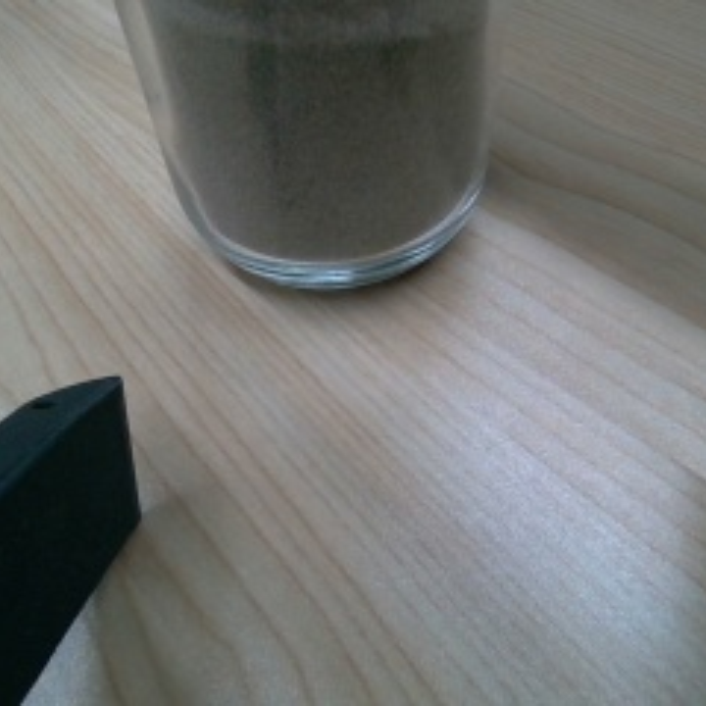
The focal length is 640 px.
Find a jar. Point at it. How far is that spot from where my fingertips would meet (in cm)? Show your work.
Where the fingertips would meet: at (432, 390), depth ~ 11.2 cm
Jar: at (319, 95), depth ~ 11.0 cm
Ahead = object depth - fingertip depth = 11.0 - 11.2 = -0.2 cm
Right of the fingertips ~ -2.0 cm
Down from the fingertips ~ -5.1 cm
Distance = sqrt(ahead**2 + right**2 + down**2) = sqrt((-0.2)**2 + (-2.0)**2 + (-5.1)**2) = 5.5 cm
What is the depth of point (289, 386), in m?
0.131
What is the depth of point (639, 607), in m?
0.105
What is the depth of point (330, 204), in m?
0.127
